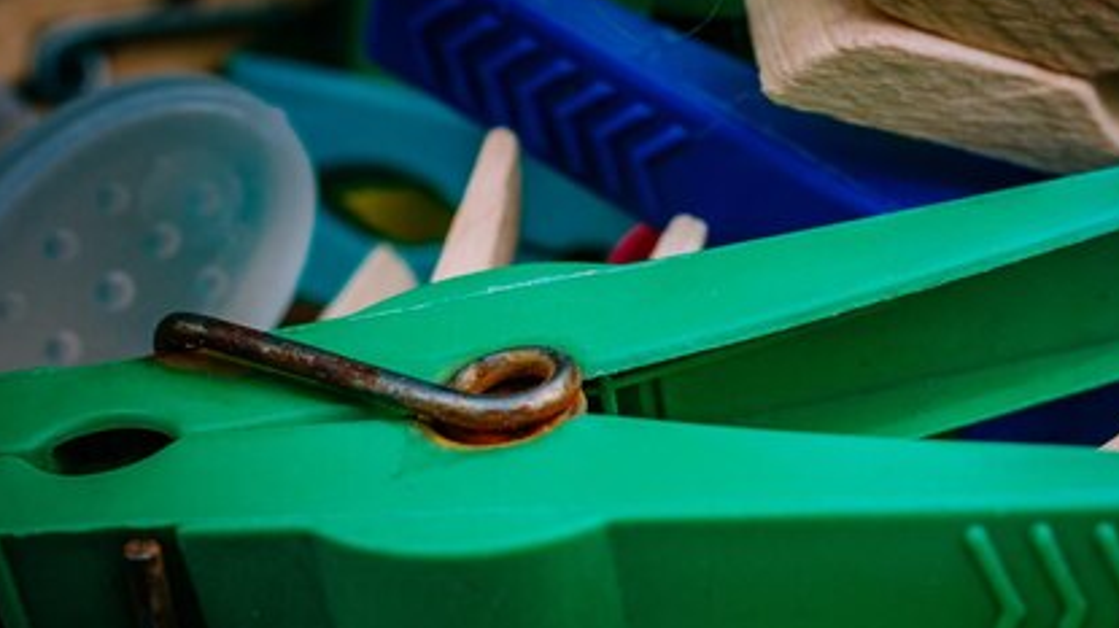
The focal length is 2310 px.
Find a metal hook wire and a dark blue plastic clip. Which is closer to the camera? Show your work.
Metal hook wire: pixel (392, 384), depth ≈ 9.7 cm
Dark blue plastic clip: pixel (634, 101), depth ≈ 12.3 cm
Depths: 9.7 < 12.3
Closer to the camera: metal hook wire
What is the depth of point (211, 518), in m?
0.09
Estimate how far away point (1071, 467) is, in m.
0.09
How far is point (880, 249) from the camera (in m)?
0.10
